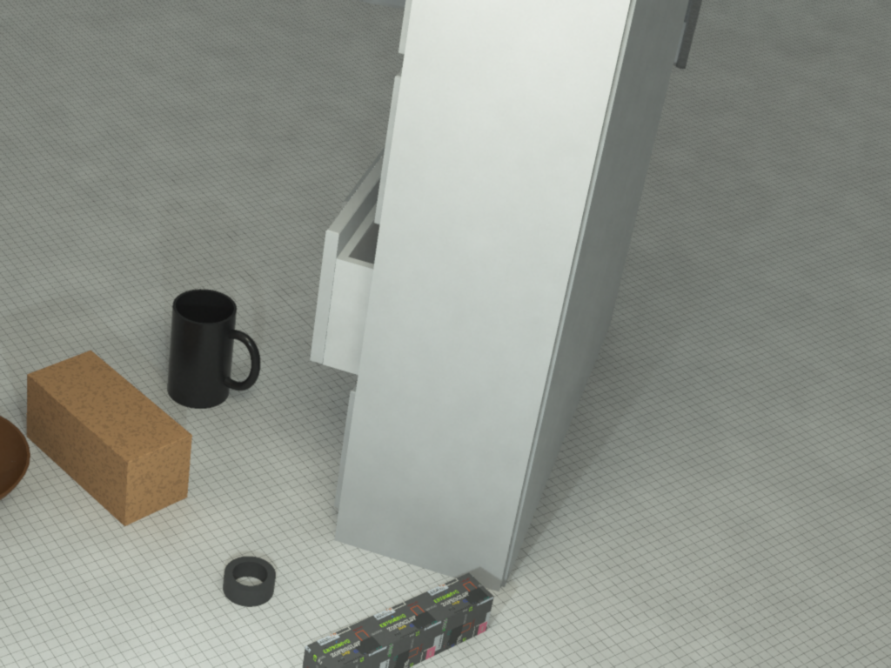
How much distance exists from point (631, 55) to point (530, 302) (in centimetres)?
22.3

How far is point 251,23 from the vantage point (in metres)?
2.55

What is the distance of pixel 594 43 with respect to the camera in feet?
4.21

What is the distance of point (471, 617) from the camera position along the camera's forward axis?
1.52m

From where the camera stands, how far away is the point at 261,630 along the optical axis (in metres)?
1.51

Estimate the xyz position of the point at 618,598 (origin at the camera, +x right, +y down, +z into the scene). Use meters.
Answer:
(0.165, 0.253, 1.611)

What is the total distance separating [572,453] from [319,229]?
0.49m

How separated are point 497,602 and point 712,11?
5.102 feet

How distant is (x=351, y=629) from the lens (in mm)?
1462

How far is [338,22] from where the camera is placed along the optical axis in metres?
2.60

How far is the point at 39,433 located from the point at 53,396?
0.206 ft

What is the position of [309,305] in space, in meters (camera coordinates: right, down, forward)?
(-0.157, -0.033, 1.946)

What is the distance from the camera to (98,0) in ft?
8.33

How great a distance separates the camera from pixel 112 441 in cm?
157.0

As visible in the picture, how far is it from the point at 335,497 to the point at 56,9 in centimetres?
117.4

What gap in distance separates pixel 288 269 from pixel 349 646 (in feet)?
2.18

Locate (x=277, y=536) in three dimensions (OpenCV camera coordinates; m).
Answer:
(-0.161, 0.193, 1.613)

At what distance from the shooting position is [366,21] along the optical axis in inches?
103.09
